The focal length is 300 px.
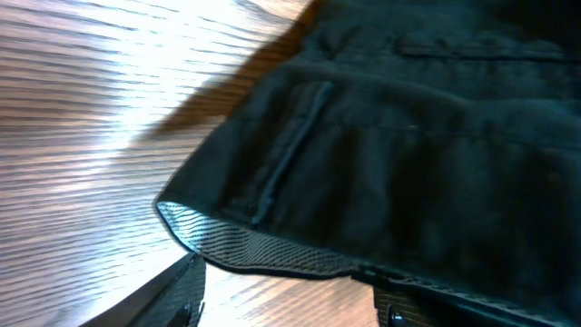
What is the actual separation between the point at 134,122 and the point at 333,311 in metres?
0.228

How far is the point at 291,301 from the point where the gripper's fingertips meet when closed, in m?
0.157

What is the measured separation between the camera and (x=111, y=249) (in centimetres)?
15.2

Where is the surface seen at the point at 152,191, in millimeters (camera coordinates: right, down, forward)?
(-74, 14, 157)

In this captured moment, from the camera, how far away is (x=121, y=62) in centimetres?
13.6

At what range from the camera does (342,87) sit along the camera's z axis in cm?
15.5

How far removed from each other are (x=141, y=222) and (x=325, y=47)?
0.496ft

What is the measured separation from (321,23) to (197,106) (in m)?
0.097

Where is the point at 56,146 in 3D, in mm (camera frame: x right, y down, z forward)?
(-105, -8, 130)

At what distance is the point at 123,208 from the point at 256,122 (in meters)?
0.082

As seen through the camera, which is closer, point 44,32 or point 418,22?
point 44,32

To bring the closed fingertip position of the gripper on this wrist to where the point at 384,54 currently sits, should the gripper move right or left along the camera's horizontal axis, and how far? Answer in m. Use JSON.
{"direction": "right", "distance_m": 0.061}

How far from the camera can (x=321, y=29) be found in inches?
7.44

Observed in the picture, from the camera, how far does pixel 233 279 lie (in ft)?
0.651

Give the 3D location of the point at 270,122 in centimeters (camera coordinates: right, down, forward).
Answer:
(-1.1, -2.1, 14.4)

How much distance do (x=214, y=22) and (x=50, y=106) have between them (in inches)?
3.39

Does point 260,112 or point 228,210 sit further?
point 260,112

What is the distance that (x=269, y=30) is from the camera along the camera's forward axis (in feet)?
0.566

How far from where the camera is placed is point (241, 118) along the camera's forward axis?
5.84 inches

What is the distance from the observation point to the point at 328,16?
0.191 metres

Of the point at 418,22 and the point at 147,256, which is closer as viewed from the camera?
the point at 147,256

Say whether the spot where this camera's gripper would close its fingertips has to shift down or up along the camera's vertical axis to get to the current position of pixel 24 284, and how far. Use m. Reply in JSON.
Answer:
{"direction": "down", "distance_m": 0.022}

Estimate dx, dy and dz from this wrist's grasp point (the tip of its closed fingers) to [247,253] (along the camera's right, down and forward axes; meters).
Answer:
(-0.017, 0.002, 0.021)

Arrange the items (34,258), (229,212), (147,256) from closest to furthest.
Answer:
(229,212) → (34,258) → (147,256)

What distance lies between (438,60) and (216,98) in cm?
14.1

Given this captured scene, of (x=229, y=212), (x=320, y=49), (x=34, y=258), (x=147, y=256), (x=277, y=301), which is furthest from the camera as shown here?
(x=277, y=301)

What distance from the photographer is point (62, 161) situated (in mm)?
132
